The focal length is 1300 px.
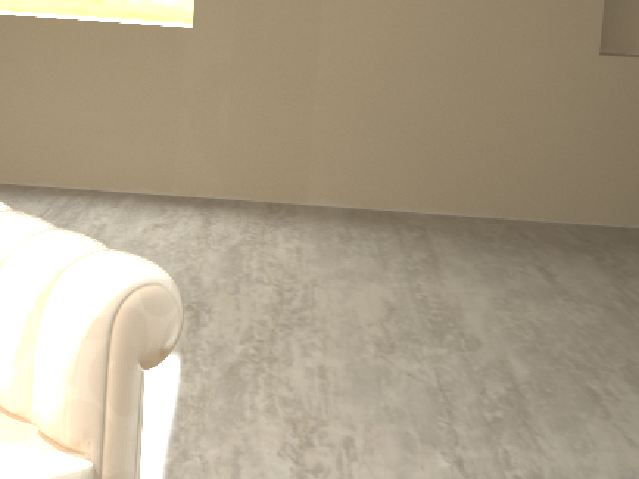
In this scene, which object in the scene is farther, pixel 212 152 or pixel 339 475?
pixel 212 152

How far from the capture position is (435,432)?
2.64 metres

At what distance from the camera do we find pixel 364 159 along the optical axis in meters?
4.69

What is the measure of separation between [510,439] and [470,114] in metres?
2.20

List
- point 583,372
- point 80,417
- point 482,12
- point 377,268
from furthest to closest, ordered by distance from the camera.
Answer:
point 482,12 → point 377,268 → point 583,372 → point 80,417

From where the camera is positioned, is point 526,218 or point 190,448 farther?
point 526,218

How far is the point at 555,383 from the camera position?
9.85 feet

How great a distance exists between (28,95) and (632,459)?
2.70 m

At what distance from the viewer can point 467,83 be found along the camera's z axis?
15.3ft

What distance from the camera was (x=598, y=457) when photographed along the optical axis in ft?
8.52

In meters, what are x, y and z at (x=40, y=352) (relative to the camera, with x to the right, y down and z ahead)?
(-0.32, 0.13, 1.50)

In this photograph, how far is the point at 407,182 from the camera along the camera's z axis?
4.72 meters

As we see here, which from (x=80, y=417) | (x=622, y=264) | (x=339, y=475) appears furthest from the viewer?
(x=622, y=264)

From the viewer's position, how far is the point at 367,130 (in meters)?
4.66

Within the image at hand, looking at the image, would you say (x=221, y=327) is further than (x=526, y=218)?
No

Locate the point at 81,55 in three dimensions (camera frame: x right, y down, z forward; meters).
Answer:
(-0.84, -0.65, 4.54)

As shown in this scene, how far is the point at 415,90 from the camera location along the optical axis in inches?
183

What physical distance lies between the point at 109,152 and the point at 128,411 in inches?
126

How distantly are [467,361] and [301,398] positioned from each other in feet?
1.68

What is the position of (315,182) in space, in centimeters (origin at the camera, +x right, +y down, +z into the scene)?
(-1, -21, 469)

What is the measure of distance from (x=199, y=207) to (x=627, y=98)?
157cm

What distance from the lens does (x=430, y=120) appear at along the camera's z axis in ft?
15.3

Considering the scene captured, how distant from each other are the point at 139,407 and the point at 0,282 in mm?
232
